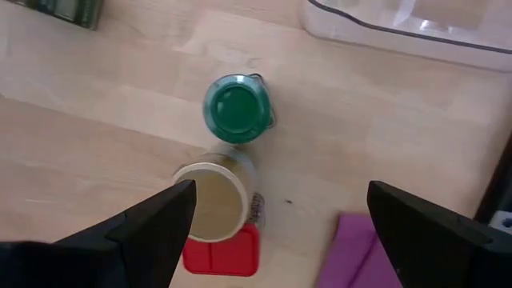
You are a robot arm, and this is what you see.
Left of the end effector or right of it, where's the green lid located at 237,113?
left
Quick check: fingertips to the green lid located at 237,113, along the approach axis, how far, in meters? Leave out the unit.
0.065
